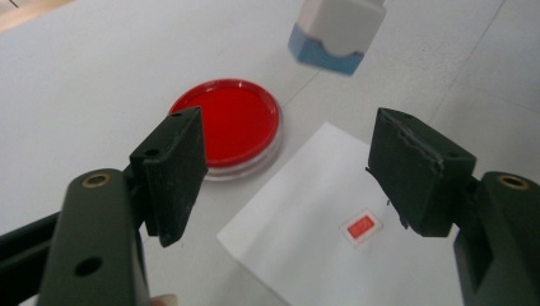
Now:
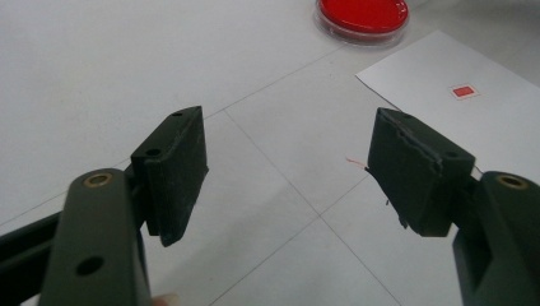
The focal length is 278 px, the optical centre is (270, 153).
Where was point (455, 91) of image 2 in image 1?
[350, 228]
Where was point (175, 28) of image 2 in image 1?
out of view
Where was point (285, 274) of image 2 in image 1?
out of view
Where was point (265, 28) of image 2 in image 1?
hidden
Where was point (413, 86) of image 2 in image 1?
[294, 235]
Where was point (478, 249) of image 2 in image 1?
on the gripper
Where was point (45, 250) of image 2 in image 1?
on the gripper
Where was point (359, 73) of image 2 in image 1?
[222, 230]
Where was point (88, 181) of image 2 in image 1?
on the gripper
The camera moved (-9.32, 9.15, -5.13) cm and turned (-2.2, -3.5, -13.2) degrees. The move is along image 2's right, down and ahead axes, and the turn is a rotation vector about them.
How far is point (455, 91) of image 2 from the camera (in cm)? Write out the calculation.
Match in image 1: (350, 228)
Lens distortion: small
Corrected for the turn = (350, 228) rotated by (2.2, 3.5, 13.2) degrees = (349, 236)
Shift in y = 236 - 91 = 145 px
Pixels from centre = 236 - 153 = 83 px
Depth = (focal length * move down - pixels from centre * move ahead) / shift = (278 * 9.15 - 83 * (-5.13)) / 145 = (2543.7 - (-425.79)) / 145 = 2969.49 / 145 = 20.5 cm
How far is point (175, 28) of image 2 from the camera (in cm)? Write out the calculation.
Match in image 1: out of view, so can't triangulate
Estimated depth ≈ 22.9 cm
